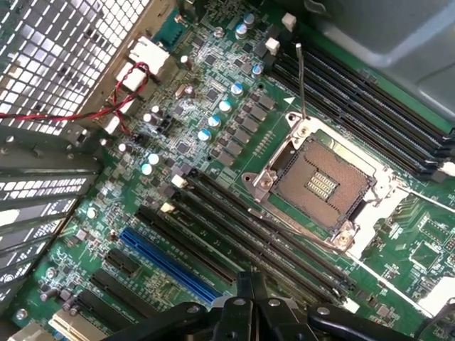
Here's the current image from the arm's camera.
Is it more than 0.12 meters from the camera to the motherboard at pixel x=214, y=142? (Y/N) Y
